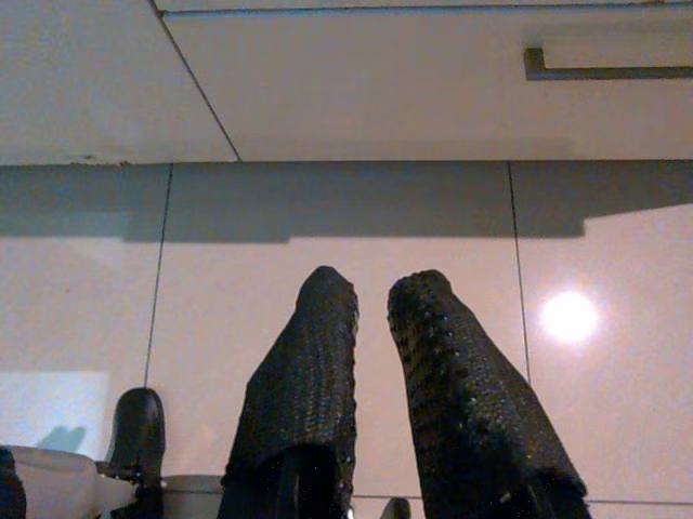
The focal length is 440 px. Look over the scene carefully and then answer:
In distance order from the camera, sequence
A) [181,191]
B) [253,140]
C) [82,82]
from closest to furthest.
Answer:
[82,82]
[253,140]
[181,191]

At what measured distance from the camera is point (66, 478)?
417mm

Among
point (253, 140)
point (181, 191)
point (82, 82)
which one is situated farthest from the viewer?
point (181, 191)

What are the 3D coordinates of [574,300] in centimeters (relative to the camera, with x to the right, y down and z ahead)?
(35.3, 7.3, 67.1)

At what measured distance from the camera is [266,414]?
0.200 ft

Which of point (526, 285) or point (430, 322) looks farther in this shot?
point (526, 285)

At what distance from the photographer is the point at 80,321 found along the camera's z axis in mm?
681

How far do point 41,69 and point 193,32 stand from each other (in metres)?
0.185

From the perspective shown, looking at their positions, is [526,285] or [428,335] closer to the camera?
[428,335]

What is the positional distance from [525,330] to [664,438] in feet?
0.769

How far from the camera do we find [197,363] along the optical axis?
0.653 metres

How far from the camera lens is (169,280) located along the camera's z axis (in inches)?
27.33

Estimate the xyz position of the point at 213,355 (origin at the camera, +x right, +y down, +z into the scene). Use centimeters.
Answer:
(-20.2, 15.4, 65.6)

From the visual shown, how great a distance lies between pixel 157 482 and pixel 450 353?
0.666 m

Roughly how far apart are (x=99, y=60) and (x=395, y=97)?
32.6 centimetres

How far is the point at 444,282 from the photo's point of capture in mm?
90

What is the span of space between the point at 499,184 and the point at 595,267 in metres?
0.198

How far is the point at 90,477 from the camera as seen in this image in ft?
1.474

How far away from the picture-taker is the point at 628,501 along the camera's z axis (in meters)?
0.599

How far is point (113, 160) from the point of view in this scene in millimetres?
675

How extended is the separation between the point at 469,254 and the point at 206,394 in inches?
18.05

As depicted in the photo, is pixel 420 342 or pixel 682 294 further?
pixel 682 294

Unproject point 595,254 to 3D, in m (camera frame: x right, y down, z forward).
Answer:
(0.393, 0.002, 0.685)
